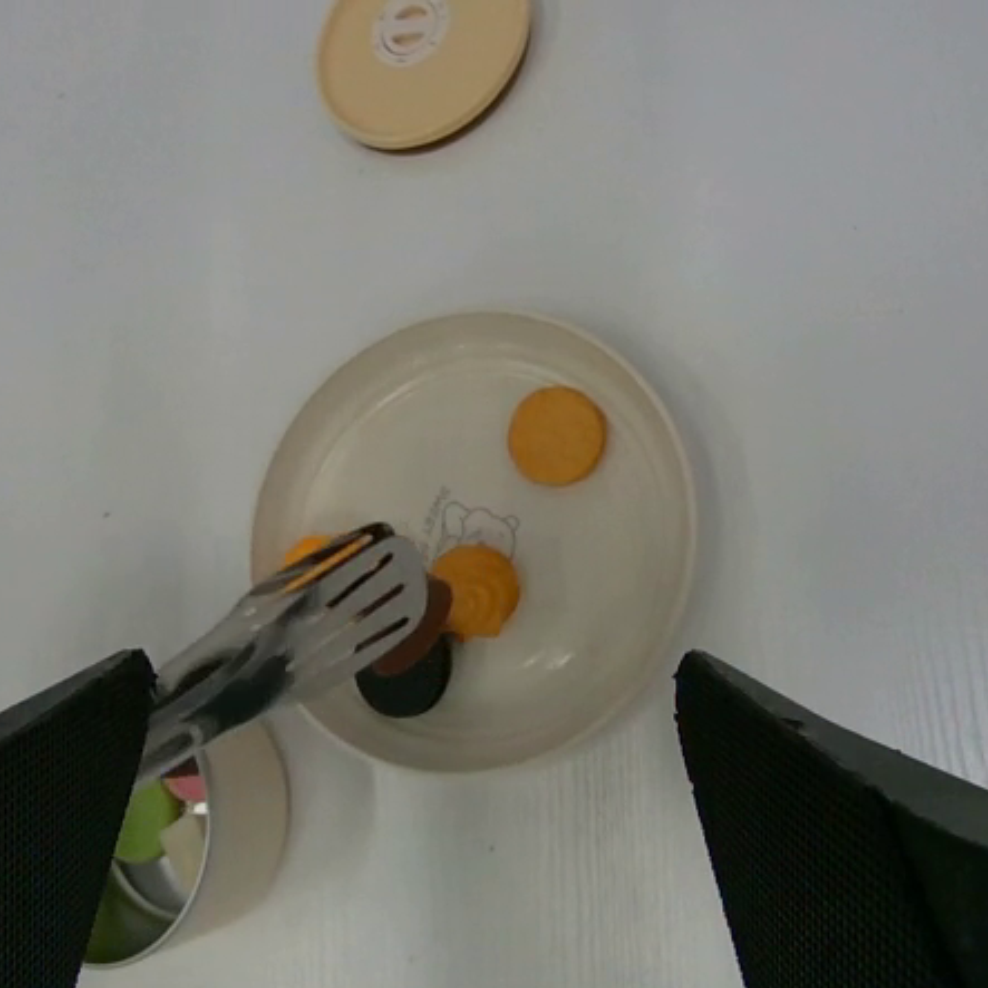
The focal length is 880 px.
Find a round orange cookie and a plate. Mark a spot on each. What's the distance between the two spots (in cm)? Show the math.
Round orange cookie: pixel (558, 424), depth ≈ 36.6 cm
Plate: pixel (400, 440), depth ≈ 40.4 cm
Difference across the image ≈ 6.7 cm
Depth difference = 40.4 - 36.6 = 3.8 cm
Straight-line distance = sqrt(difference across the image^2 + depth difference^2) = sqrt(6.7^2 + 3.8^2) = 7.7 cm
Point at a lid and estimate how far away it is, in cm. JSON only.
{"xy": [411, 68], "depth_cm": 43.3}
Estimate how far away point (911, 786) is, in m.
0.09
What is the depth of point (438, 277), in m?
0.42
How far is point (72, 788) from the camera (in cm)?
11.6
